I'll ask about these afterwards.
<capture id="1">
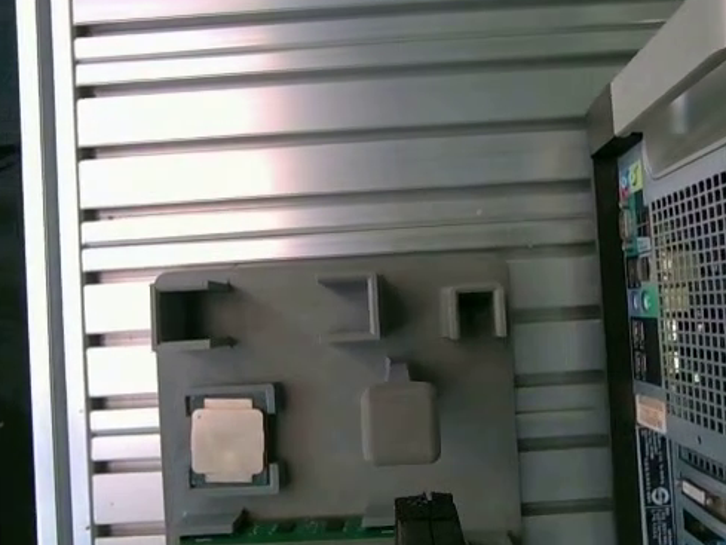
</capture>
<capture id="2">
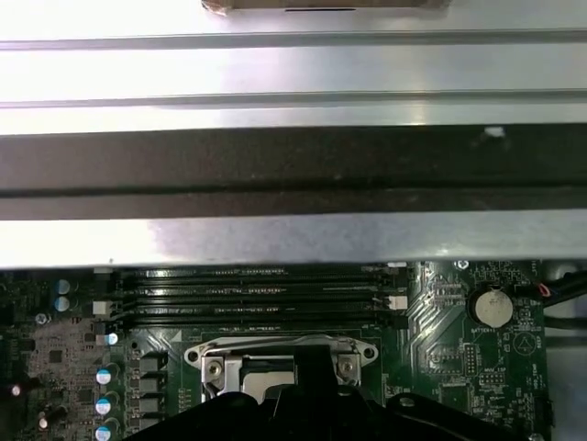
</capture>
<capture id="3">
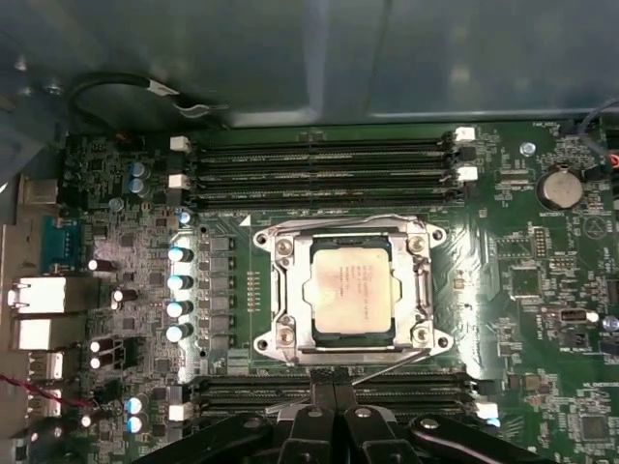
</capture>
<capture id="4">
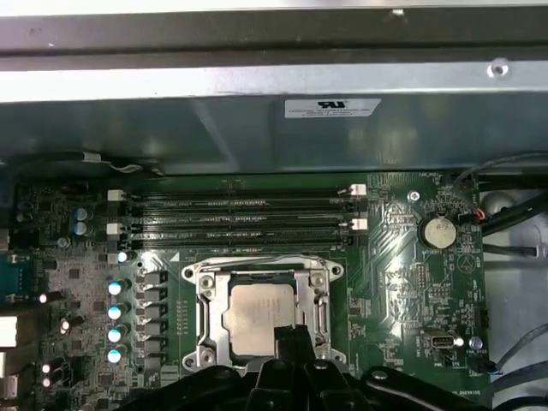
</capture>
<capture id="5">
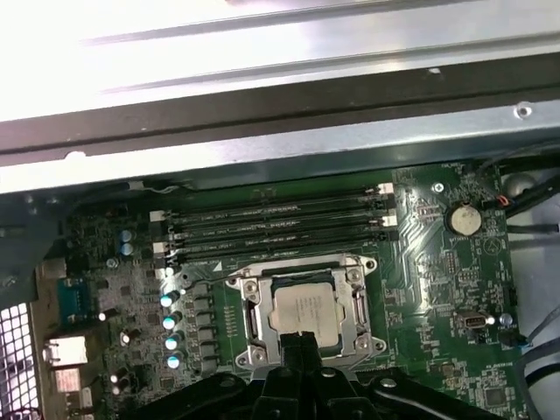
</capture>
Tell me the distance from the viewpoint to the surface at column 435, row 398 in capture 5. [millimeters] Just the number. 100
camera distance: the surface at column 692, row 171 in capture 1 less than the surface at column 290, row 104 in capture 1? Yes.
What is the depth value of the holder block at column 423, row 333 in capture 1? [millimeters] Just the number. 360
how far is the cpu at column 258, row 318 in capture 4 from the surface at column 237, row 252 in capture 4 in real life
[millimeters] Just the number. 43
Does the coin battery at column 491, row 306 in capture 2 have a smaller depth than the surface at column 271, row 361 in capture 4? No.
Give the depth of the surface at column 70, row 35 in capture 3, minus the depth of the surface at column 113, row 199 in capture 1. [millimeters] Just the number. -247
